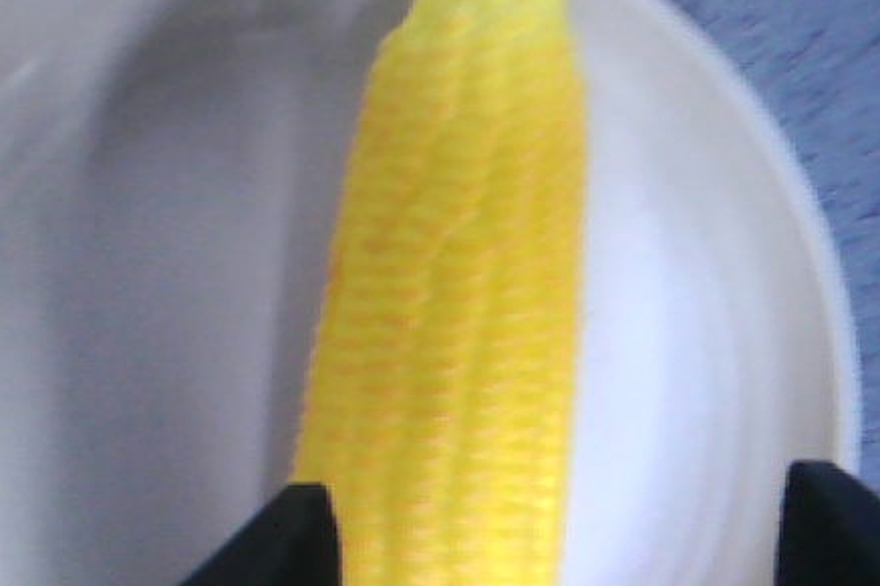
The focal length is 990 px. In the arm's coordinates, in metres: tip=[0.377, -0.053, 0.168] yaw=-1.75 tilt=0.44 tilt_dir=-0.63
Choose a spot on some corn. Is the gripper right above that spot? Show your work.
Corn: at (442, 371)
Spot straight below the gripper: (501, 474)
Error right in the picture ≈ -0.010 m
Error up in the picture ≈ 0.016 m
Picture right, in the arm's axes = (cos(yaw), sin(yaw)) = (cos(-1.75), sin(-1.75)) = (-0.178, -0.984)
Picture up, in the arm's axes = (-sin(yaw), cos(yaw)) = (0.984, -0.178)
Move = error right · picture right + error up · picture up = -0.010 · (-0.178, -0.984) + 0.016 · (0.984, -0.178) = (0.018, 0.007) m
New position = tip + move = (0.377, -0.053) + (0.018, 0.007) = (0.395, -0.046) m
Distance to move = √(0.018² + 0.007²) = 0.019 m
Lined up (within 0.02 m)? 0.019 < 0.02, so yes
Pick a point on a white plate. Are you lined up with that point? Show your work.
White plate: at (145, 83)
Spot straight below the gripper: (501, 474)
Error right in the picture ≈ -0.062 m
Error up in the picture ≈ 0.069 m
Picture right, in the arm's axes = (cos(yaw), sin(yaw)) = (cos(-1.75), sin(-1.75)) = (-0.178, -0.984)
Picture up, in the arm's axes = (-sin(yaw), cos(yaw)) = (0.984, -0.178)
Move = error right · picture right + error up · picture up = -0.062 · (-0.178, -0.984) + 0.069 · (0.984, -0.178) = (0.079, 0.049) m
New position = tip + move = (0.377, -0.053) + (0.079, 0.049) = (0.456, -0.004) m
Distance to move = √(0.079² + 0.049²) = 0.093 m
Lined up (within 0.02 m)? 0.093 ≥ 0.02, so no
